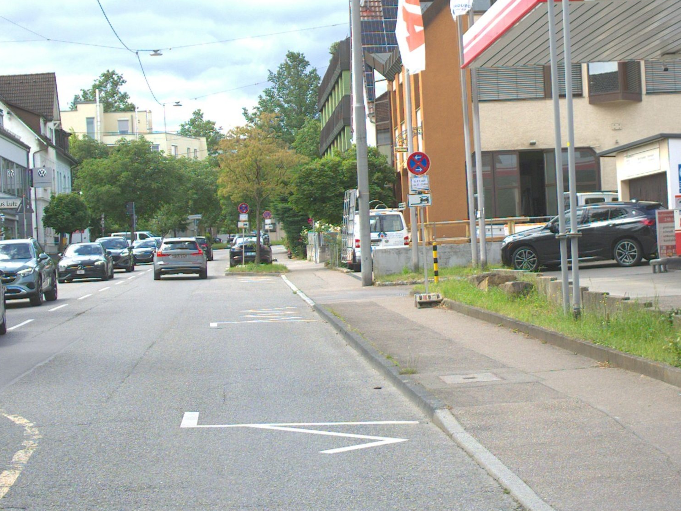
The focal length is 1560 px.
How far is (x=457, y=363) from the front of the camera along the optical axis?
1702 cm

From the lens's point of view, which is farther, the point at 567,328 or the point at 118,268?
the point at 118,268

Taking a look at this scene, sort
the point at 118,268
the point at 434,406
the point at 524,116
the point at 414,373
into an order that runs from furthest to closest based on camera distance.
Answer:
1. the point at 118,268
2. the point at 524,116
3. the point at 414,373
4. the point at 434,406

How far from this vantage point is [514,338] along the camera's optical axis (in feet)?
64.9

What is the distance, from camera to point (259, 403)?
47.8 feet

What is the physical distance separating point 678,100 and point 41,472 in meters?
43.6

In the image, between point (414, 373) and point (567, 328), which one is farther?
point (567, 328)

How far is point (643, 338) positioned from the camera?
1547cm

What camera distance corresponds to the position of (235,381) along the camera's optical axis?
1683 centimetres

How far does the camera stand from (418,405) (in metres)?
14.2

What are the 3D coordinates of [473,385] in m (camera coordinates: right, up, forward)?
(1.24, -1.20, 14.55)

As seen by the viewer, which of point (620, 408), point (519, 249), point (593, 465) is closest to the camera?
point (593, 465)

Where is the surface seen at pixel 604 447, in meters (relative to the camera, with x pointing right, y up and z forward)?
(1.78, -1.28, 10.55)

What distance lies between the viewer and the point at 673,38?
25.8 m

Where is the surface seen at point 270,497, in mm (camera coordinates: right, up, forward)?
(-419, -1427, 9307)

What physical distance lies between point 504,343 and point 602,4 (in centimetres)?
548

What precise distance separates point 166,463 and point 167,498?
1.39 m

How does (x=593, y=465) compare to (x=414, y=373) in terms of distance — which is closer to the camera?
(x=593, y=465)

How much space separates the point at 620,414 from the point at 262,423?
9.63 ft

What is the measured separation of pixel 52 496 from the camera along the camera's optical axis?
9.39m

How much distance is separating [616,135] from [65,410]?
128ft

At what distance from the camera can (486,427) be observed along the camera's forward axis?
1193cm

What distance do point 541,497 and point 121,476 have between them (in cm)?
277
